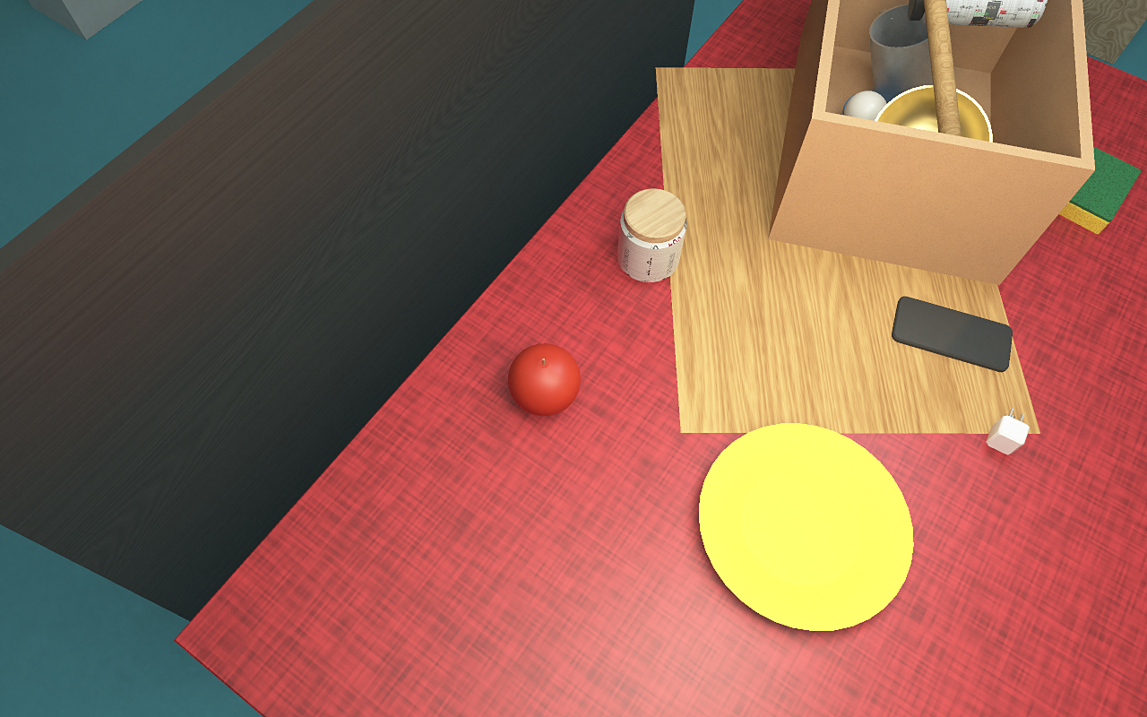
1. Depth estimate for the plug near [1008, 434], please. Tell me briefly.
I'd estimate 938 mm.
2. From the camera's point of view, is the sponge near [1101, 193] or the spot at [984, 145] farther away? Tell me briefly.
The sponge near [1101, 193], I'd say.
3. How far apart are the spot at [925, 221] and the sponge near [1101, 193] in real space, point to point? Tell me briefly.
Around 299 mm, point to point.
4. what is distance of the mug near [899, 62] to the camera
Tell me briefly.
1116 mm, roughly.
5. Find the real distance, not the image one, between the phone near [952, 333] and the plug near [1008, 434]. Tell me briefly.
Around 151 mm, point to point.
